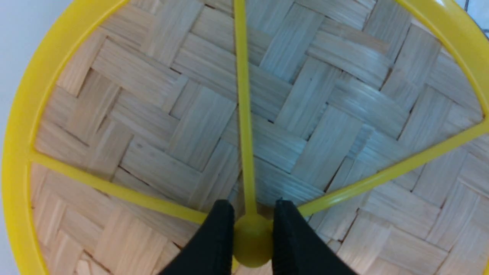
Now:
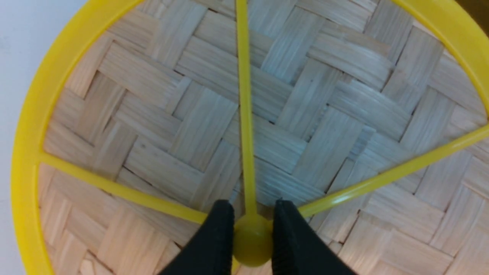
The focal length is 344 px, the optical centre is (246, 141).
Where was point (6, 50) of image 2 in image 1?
out of view
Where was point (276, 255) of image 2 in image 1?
on the gripper
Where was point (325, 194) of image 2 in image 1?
moved
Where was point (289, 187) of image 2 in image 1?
moved
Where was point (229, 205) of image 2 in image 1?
on the gripper
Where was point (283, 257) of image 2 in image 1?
on the gripper
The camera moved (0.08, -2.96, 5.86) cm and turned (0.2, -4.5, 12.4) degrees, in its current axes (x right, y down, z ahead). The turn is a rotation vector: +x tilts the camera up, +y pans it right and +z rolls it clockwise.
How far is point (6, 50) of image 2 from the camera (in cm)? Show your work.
Match in image 1: out of view, so can't triangulate
Depth: about 19.7 cm
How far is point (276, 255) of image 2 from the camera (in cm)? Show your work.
Match in image 1: it moves with the camera, so can't triangulate
Depth: about 10.6 cm
